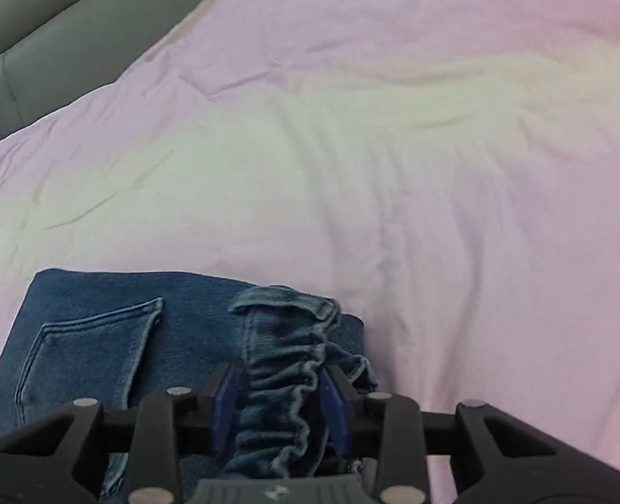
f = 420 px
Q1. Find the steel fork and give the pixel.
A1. Not in frame.

Q2. Give a pixel on the grey headboard, and its distance along the optical axis in millimeters.
A2. [66, 3], 860 mm

Q3. What's the camera depth reading for the surface at [28, 12] (millimeters)?
A3. 882

Q4. Find the bedspread. Give the pixel, then the depth in millimeters.
A4. [398, 145], 367 mm

